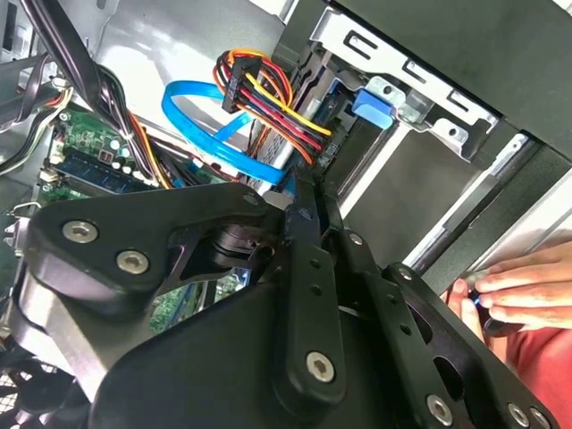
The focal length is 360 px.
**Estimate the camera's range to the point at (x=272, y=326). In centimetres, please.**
about 7.5 centimetres

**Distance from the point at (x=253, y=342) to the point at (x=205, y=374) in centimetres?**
about 1.2 centimetres

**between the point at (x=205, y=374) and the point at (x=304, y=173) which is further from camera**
the point at (x=304, y=173)

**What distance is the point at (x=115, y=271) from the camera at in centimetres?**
about 6.6 centimetres

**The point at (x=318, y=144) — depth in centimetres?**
about 15.4 centimetres

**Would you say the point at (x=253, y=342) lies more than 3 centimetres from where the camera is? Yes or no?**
yes

